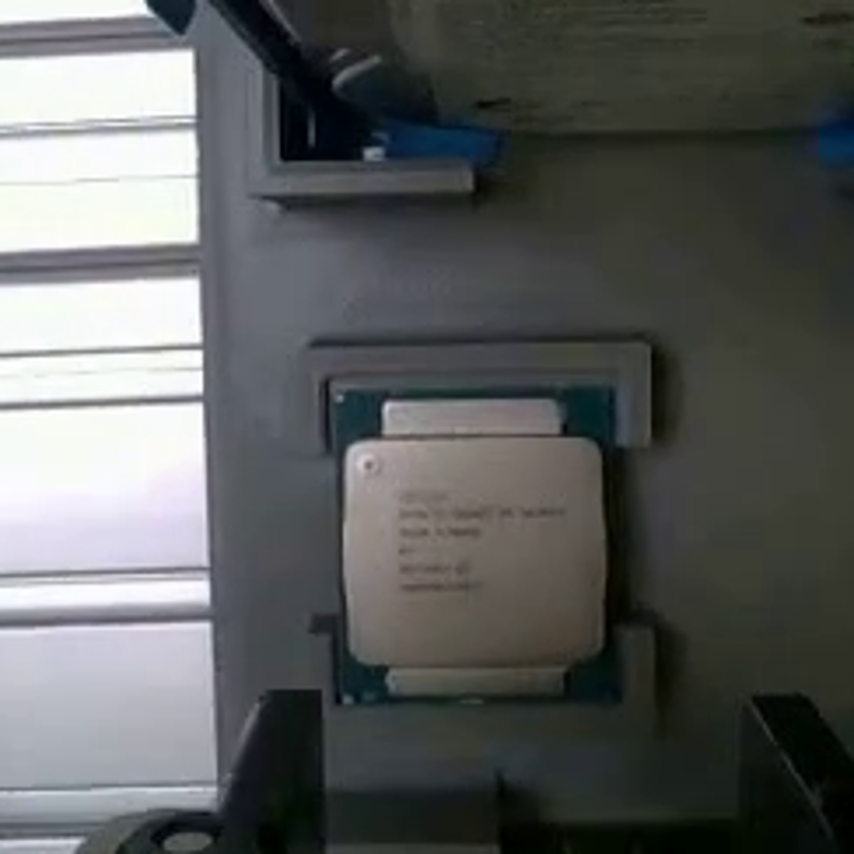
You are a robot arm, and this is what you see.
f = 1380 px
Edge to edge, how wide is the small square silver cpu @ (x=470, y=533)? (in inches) ~1.7 inches
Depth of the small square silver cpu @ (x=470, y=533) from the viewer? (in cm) ~22.1 centimeters
